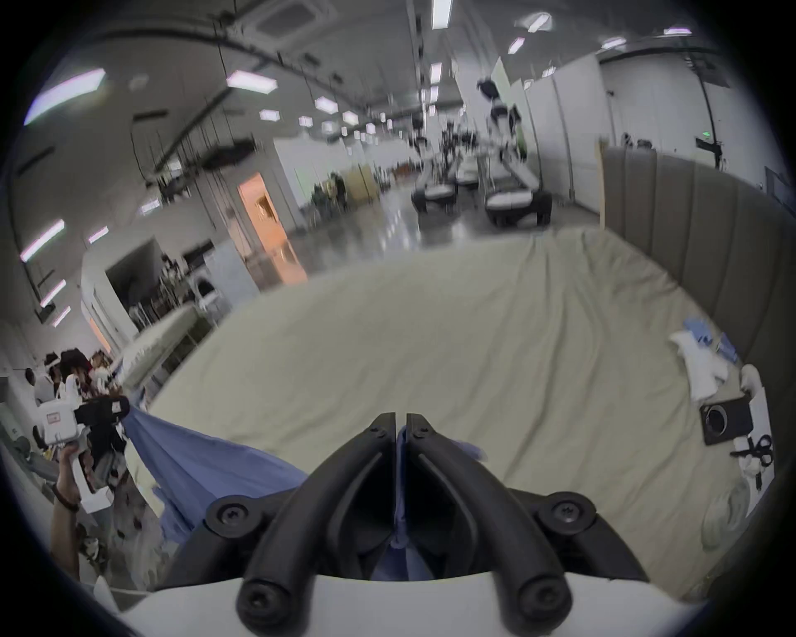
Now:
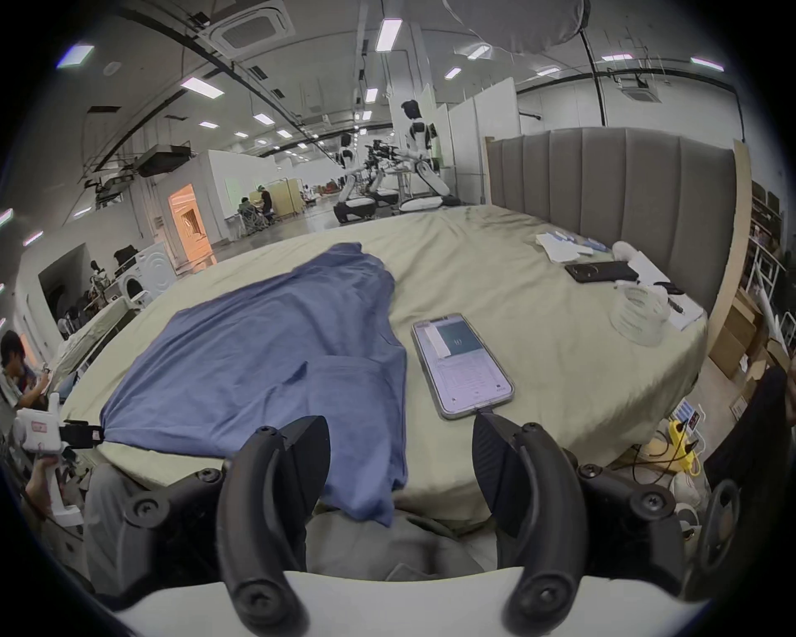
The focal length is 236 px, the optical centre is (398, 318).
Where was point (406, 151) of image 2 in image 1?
[488, 138]
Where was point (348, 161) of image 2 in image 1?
[423, 147]
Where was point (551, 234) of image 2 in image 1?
[691, 331]
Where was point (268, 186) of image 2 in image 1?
[341, 172]
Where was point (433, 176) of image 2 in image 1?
[520, 166]
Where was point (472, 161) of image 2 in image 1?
[558, 145]
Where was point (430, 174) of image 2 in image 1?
[517, 165]
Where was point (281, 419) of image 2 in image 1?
[394, 620]
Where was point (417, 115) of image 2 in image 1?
[495, 96]
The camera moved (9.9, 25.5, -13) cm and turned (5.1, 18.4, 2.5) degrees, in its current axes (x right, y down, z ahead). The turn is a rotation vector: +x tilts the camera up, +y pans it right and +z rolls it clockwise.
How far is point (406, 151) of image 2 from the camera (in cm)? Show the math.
In image 1: (488, 138)
Lens distortion: too large to triangulate
Depth by eye ≈ 204.6 cm
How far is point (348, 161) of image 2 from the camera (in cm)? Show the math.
In image 1: (423, 147)
Lens distortion: too large to triangulate
Depth by eye ≈ 324.1 cm
